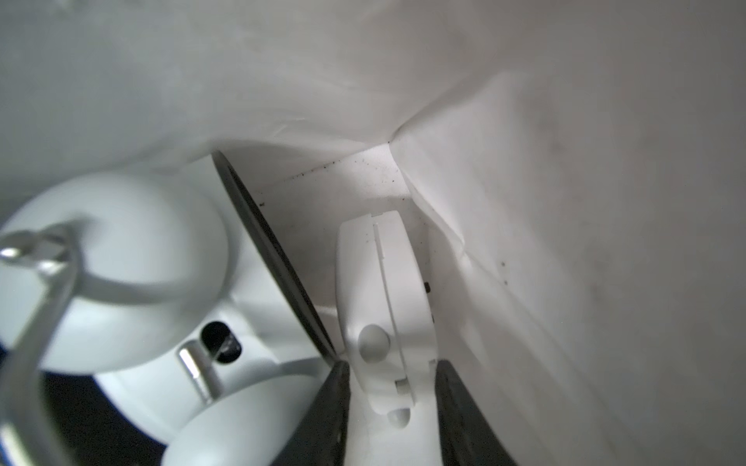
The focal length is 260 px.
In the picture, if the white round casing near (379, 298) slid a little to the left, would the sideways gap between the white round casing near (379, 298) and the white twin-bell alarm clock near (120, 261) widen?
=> no
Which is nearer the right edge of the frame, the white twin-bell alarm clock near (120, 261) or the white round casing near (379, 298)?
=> the white round casing
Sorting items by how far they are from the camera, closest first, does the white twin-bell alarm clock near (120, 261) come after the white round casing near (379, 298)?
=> no
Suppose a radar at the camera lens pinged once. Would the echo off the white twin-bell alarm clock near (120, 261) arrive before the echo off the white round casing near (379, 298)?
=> yes
